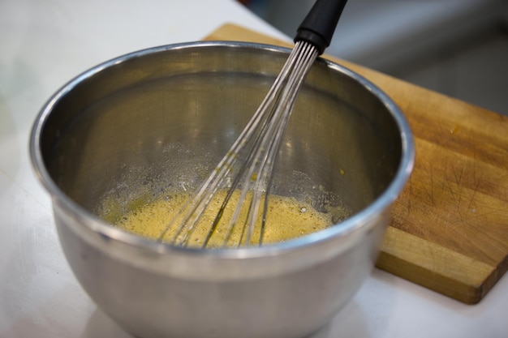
the mixing bowl rim @ (224, 252) max extent (millimeters): 198
camera range to the mixing bowl rim @ (224, 252) (millimeters): 473
Distance (the whisk wire loop @ (250, 157), the mixing bowl rim @ (224, 252)) (millimeters): 171
